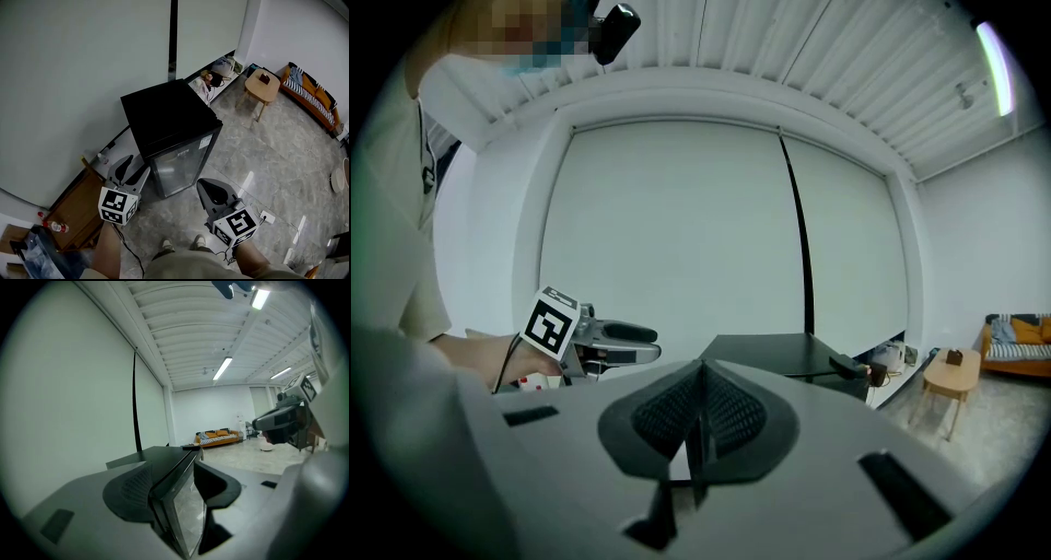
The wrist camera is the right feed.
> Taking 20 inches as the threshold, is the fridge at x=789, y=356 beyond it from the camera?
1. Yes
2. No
2.
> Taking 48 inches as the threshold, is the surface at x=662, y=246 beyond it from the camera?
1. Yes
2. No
2.
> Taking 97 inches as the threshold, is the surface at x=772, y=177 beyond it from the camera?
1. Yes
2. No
2.
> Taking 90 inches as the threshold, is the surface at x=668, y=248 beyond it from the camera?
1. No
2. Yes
1.
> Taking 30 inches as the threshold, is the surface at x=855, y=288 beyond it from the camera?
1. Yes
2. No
1.
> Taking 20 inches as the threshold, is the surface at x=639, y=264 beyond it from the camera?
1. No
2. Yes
2.
